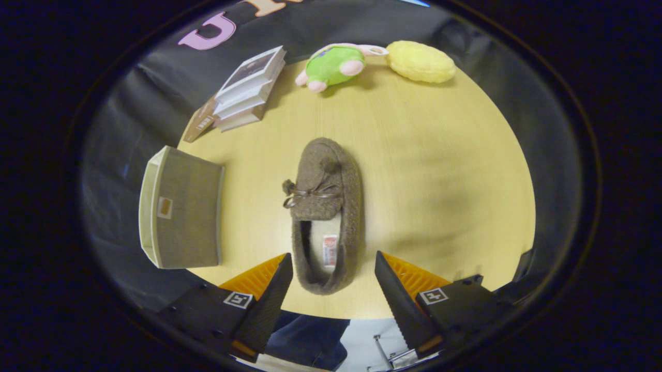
1. can you tell me if the plush toy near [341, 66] is down or up from the shoe in the picture?
up
2. Does the shoe measure less than 6 cm in width?
no
